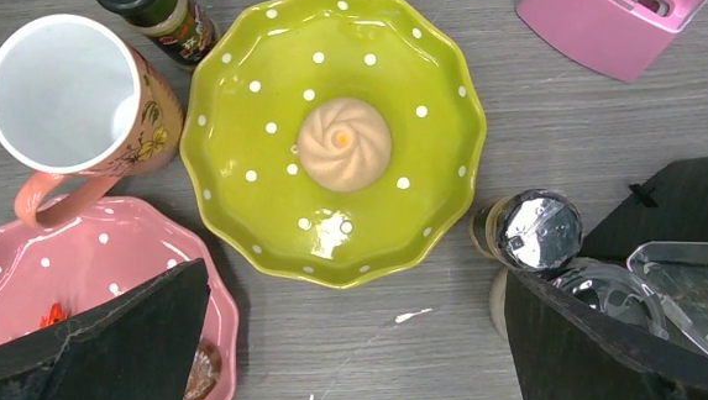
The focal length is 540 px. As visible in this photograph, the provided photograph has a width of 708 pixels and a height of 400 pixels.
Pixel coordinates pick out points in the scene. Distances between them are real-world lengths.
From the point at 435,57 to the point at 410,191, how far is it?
9.0 centimetres

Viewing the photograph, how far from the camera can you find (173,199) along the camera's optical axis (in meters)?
0.37

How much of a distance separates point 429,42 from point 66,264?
28.7 cm

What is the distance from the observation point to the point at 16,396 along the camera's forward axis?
2.74 inches

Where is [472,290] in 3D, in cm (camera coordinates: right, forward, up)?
(8.0, 35.6, -6.1)

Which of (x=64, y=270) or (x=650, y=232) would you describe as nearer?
(x=650, y=232)

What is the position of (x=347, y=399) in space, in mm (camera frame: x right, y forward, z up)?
(-4, 356, -135)

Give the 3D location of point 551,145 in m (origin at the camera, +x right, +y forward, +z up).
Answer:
(0.134, 0.359, 0.037)

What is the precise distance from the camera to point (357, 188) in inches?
13.17

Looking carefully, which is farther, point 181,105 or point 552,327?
point 181,105

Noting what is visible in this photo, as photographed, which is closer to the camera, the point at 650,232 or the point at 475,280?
the point at 650,232

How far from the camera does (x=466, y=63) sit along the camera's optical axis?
1.204 feet

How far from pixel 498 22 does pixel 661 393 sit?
1.103 ft

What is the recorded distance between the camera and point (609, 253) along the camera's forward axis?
0.32 meters

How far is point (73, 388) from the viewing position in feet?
0.27

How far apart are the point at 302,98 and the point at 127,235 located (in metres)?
0.15

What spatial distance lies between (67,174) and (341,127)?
0.492 feet

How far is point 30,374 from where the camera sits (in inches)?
2.90

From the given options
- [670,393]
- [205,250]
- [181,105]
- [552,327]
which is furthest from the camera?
[181,105]

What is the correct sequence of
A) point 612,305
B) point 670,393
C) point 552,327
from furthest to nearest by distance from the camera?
1. point 612,305
2. point 552,327
3. point 670,393

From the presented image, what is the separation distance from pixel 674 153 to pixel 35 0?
46.0cm

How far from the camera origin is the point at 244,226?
35.7 cm

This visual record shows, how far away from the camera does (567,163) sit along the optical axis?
1.173 feet
